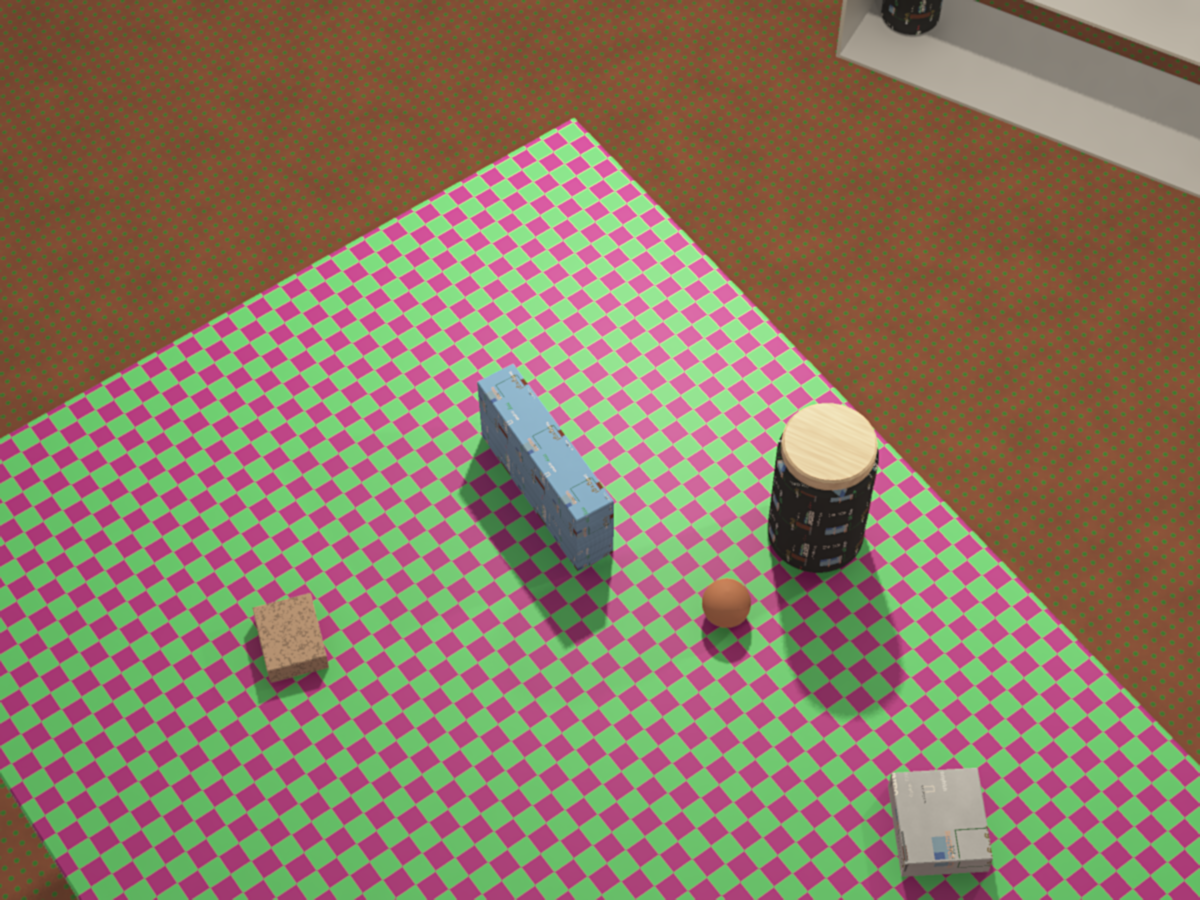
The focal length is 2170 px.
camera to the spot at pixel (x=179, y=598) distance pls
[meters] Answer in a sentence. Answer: The spot at pixel (x=179, y=598) is at a depth of 1.91 metres.
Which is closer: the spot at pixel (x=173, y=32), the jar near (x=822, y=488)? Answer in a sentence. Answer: In this photo, of the spot at pixel (x=173, y=32) and the jar near (x=822, y=488), the one closer to the camera is the jar near (x=822, y=488).
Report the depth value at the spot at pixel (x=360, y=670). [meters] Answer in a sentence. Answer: The z-distance from the camera to the spot at pixel (x=360, y=670) is 1.87 metres.
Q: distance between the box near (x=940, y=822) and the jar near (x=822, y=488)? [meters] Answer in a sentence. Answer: The box near (x=940, y=822) and the jar near (x=822, y=488) sit about 0.29 metres from each other.
